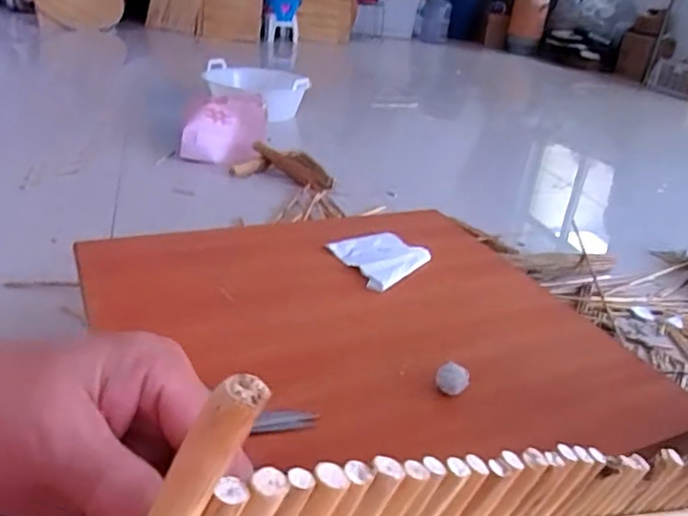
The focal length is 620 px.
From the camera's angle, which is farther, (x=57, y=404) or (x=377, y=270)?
(x=377, y=270)

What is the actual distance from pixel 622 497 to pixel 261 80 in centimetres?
262.9

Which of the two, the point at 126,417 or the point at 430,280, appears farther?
the point at 430,280

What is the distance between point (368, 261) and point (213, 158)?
1.223 metres

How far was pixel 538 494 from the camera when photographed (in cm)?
20.5

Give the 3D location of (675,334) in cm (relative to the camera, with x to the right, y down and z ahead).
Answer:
(75.1, 17.2, 136.3)

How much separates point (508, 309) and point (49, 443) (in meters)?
0.870

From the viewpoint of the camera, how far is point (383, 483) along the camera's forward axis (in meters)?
0.162

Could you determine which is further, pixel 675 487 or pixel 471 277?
pixel 471 277

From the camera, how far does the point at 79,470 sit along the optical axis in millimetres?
198

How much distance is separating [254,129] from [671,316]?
1433mm

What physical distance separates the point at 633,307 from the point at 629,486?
1.339 m

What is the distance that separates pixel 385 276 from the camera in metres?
0.981

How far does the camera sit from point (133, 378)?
21.7 centimetres

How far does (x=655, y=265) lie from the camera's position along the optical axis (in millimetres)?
1738

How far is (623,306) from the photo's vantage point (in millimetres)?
1432

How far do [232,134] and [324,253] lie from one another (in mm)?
1216

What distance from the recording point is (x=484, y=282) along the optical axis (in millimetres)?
1018

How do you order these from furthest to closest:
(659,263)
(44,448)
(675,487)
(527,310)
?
(659,263)
(527,310)
(675,487)
(44,448)

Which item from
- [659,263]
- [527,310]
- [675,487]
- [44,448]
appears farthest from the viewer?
[659,263]

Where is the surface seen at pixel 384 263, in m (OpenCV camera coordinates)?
(0.068, 0.010, 1.029)

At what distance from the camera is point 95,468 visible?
0.655 ft

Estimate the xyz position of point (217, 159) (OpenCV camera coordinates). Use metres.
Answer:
(-0.420, -0.329, 2.107)
